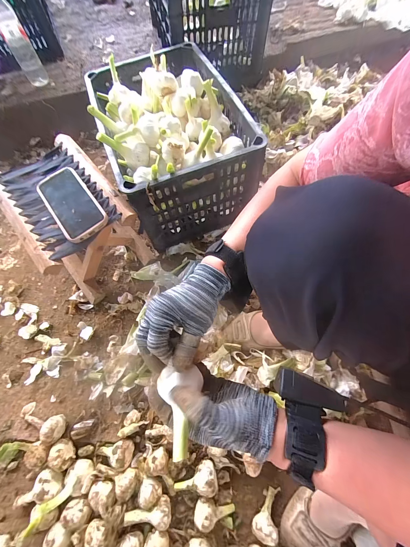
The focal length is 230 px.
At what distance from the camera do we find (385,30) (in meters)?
0.817

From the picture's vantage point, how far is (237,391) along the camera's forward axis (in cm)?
28.0

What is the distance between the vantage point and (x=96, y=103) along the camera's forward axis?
22.27 inches

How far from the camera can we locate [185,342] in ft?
0.856

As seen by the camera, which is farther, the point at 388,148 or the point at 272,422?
the point at 272,422

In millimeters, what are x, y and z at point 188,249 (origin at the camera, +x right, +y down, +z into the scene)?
(-44, -63, 627)

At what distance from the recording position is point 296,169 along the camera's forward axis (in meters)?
0.305

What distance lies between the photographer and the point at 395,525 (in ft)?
0.637

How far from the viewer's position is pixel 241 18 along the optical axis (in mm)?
630

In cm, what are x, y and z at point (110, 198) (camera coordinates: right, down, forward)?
(-17.9, -14.2, 44.2)

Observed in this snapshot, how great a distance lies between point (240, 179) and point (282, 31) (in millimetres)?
725

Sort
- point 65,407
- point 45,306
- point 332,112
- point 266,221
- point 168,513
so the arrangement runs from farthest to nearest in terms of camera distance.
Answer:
point 332,112, point 45,306, point 65,407, point 168,513, point 266,221

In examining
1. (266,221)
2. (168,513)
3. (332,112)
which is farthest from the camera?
(332,112)

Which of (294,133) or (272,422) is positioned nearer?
(272,422)

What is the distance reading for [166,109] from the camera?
1.570ft

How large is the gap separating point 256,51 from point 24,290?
95.7 centimetres

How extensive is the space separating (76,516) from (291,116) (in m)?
1.116

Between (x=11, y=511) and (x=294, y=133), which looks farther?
(x=294, y=133)

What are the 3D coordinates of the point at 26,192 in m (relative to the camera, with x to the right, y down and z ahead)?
(-0.351, -0.159, 0.460)

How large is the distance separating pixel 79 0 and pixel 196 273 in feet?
5.050

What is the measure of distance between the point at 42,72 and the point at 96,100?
15.88 inches

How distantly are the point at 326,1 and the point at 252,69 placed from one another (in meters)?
0.458

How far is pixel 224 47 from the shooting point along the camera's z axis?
0.689 m
